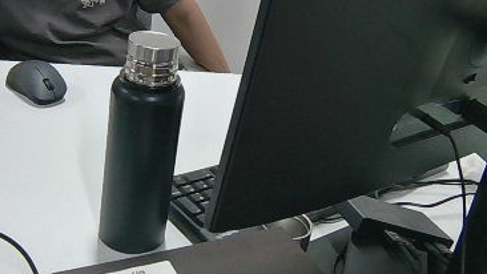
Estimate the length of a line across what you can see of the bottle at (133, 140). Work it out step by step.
Real size ≈ 6.5 cm
Edges: (108, 137), (175, 147)
Size in the image = √((175 − 108)² + (147 − 137)²) = 68 px
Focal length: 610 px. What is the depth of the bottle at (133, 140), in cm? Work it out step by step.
Distance = focal length × real size / size in the image = 610 × 6.5 / 68 = 58.3 cm
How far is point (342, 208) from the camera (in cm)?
67.7
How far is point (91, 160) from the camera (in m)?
0.784
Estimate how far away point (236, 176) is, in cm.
45.0
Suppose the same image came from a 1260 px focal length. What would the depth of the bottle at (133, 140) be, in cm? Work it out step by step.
Distance = focal length × real size / size in the image = 1260 × 6.5 / 68 = 120.4 cm
